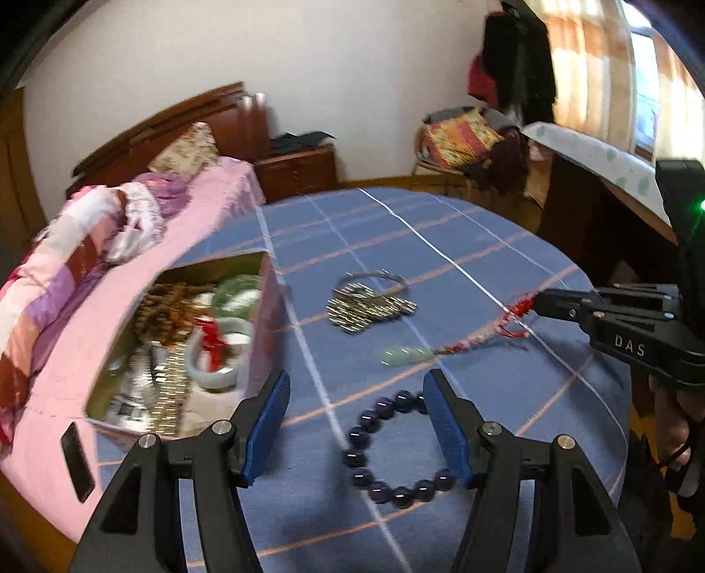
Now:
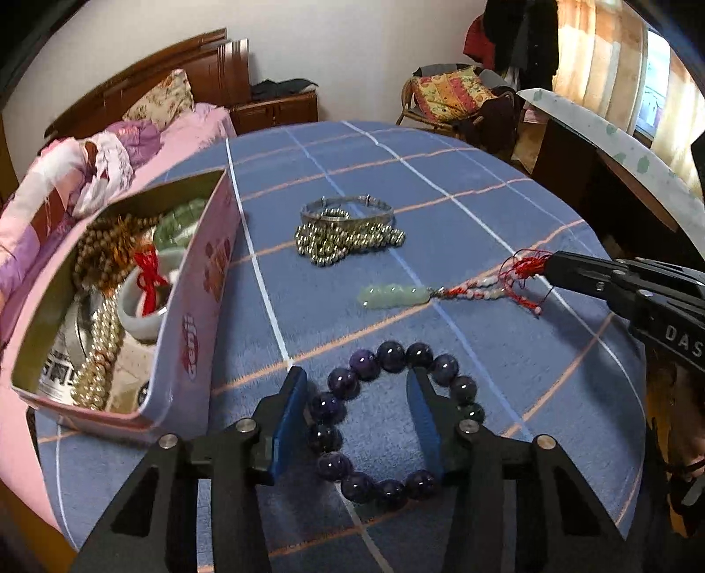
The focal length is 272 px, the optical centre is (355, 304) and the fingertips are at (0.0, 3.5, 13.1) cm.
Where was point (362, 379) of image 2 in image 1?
[383, 418]
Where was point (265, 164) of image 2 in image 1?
[296, 237]
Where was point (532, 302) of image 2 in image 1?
[523, 347]
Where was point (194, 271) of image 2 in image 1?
[257, 340]
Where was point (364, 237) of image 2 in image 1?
[383, 309]
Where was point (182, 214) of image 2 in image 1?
[231, 286]
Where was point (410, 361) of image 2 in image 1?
[418, 405]
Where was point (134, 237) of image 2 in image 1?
[187, 301]
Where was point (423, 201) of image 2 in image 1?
[432, 271]
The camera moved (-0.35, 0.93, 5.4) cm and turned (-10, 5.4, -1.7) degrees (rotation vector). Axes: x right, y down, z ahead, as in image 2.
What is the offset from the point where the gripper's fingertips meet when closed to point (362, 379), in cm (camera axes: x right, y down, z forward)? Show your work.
Same point in image 1: (383, 418)
Lens distortion: too large to triangulate
Estimated depth ≈ 13.0 cm
Right of the camera = (x - centre x) * depth / focal length = (362 - 355) * 13.0 / 272 = 0.3 cm
Down from the camera = (y - centre y) * depth / focal length = (379 - 304) * 13.0 / 272 = 3.6 cm
From the fingertips = (right, down, depth) - fingertips = (0.3, 3.6, 13.0) - (0.0, 3.5, 13.1) = (0.3, 0.1, -0.1) cm
Between the fingers? yes
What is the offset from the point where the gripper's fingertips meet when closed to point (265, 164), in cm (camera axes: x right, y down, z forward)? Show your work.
Same point in image 1: (296, 237)
Lens distortion: too large to triangulate
Estimated depth ≈ 27.1 cm
Right of the camera ≈ -10.4 cm
Down from the camera ≈ -16.1 cm
From the fingertips = (right, down, depth) - fingertips = (-10.4, -16.1, 27.1) - (0.0, 3.5, 13.1) = (-10.4, -19.6, 14.0) cm
Between the fingers? no
